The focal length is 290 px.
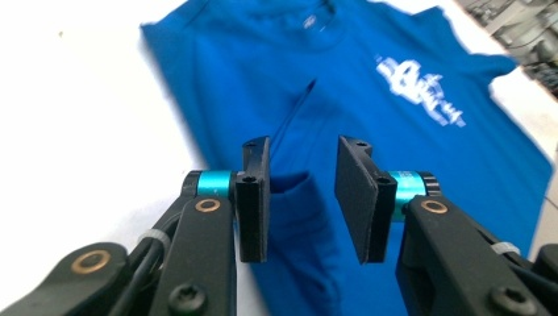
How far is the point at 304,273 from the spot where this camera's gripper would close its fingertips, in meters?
0.050

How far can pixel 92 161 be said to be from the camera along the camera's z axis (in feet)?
0.374

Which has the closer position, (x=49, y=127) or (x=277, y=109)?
(x=49, y=127)

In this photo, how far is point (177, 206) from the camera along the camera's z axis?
80 millimetres

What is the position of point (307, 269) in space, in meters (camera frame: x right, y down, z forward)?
(0.014, 0.052, 0.131)

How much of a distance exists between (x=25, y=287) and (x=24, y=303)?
0.057 metres

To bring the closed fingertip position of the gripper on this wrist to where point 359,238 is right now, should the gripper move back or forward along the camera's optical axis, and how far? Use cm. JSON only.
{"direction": "back", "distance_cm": 2.2}

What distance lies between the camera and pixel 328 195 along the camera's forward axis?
6.02 inches

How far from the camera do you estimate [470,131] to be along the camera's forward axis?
0.253m

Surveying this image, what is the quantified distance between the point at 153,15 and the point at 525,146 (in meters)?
0.348

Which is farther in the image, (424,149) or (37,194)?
(424,149)

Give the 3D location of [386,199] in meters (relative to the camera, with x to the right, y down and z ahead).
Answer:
(0.030, 0.012, 0.079)

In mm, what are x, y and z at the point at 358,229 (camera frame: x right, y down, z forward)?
(26, 23, 91)

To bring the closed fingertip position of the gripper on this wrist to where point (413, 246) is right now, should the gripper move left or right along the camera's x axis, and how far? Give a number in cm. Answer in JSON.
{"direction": "right", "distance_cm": 2.4}

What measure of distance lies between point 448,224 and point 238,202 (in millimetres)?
53

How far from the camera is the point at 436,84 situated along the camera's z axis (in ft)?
0.881

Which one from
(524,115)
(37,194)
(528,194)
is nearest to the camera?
(37,194)

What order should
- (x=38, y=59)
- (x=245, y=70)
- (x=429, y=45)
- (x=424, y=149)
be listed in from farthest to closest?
1. (x=429, y=45)
2. (x=424, y=149)
3. (x=245, y=70)
4. (x=38, y=59)

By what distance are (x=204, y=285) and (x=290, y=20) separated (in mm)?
211

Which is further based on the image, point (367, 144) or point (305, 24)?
point (305, 24)

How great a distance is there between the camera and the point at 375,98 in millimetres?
217

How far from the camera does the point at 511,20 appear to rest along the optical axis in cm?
250.2

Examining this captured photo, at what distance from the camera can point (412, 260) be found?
75 mm

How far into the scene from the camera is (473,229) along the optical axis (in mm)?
64

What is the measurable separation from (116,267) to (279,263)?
3.37 inches

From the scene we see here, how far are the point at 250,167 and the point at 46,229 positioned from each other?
0.075 m

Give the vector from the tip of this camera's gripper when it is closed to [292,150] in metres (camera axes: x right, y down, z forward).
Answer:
(-0.002, -0.010, 0.045)
